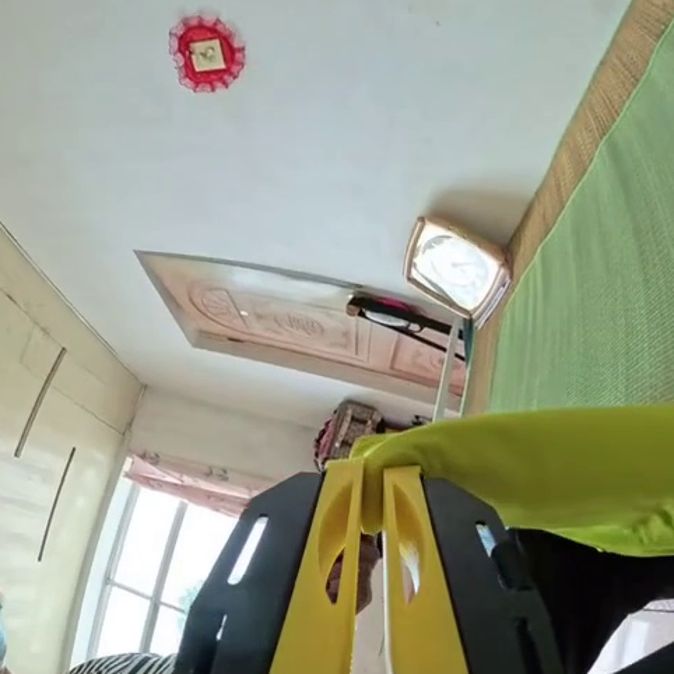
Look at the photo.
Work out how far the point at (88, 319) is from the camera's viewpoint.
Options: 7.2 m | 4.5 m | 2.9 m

2.9 m

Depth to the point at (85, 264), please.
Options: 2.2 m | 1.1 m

2.2 m

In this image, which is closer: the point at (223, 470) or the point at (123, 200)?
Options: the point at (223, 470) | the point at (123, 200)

the point at (123, 200)

